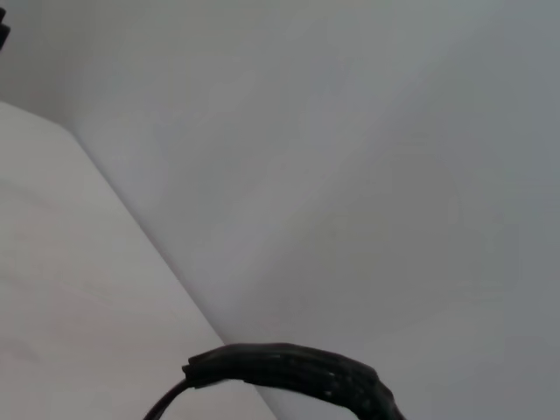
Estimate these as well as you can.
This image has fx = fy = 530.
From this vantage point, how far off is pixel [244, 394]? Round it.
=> 0.48 m
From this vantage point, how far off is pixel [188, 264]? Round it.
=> 0.60 m
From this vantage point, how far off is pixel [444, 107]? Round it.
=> 0.47 m
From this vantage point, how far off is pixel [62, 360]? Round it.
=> 0.37 m
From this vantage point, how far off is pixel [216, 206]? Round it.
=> 0.59 m
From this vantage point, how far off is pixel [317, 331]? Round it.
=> 0.50 m
